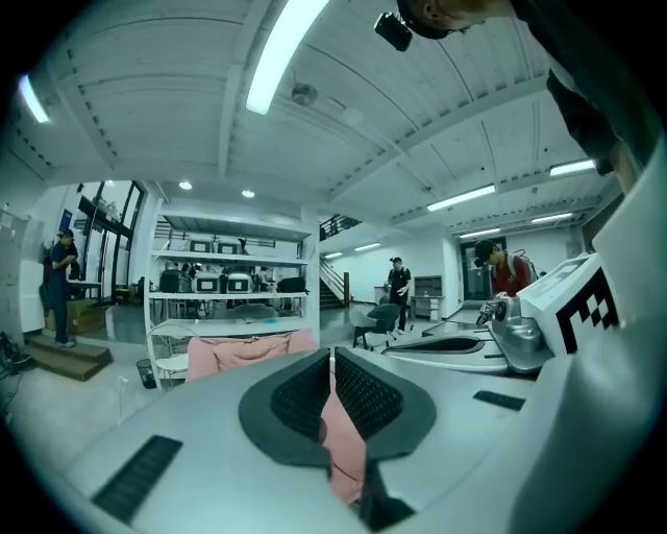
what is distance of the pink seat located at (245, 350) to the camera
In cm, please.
66.5
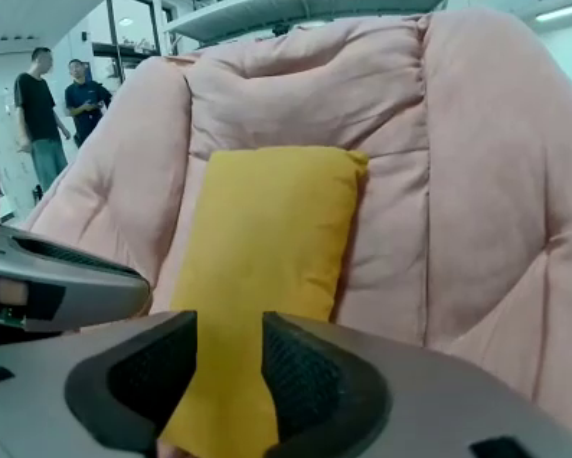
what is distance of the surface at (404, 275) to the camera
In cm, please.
22.5
